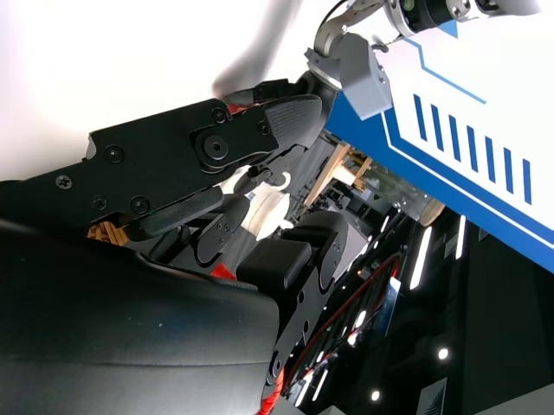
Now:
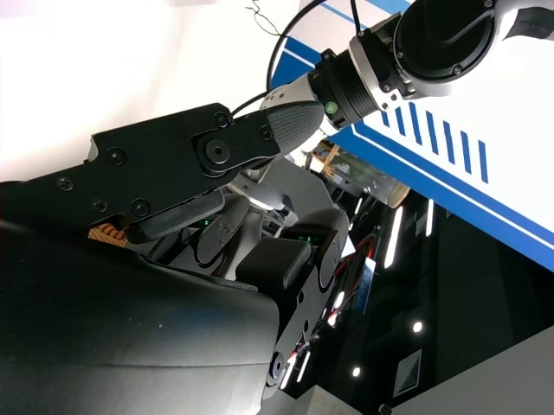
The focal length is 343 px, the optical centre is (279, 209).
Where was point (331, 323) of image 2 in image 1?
[351, 343]
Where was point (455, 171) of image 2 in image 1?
[495, 190]
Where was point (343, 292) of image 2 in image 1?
[364, 311]
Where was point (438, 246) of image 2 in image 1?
[468, 270]
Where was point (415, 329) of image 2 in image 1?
[441, 356]
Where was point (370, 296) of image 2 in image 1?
[393, 318]
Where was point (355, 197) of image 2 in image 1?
[382, 215]
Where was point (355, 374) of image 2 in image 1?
[374, 398]
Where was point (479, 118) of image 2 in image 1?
[524, 135]
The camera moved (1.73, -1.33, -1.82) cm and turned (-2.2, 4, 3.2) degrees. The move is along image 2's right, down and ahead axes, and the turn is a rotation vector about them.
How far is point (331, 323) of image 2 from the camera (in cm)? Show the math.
Same point in image 1: (351, 343)
Lens distortion: small
Corrected for the turn = (351, 343) rotated by (2.2, -4, -3.2) degrees = (332, 323)
Shift in x = 332 - 331 = 1 px, too small to triangulate
Depth by eye ~ 523.3 cm
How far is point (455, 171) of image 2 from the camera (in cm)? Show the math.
Same point in image 1: (495, 190)
Lens distortion: small
Corrected for the turn = (495, 190) rotated by (2.2, -4, -3.2) degrees = (462, 167)
Shift in x = 462 - 455 = 7 px, too small to triangulate
Depth by eye ~ 123.0 cm
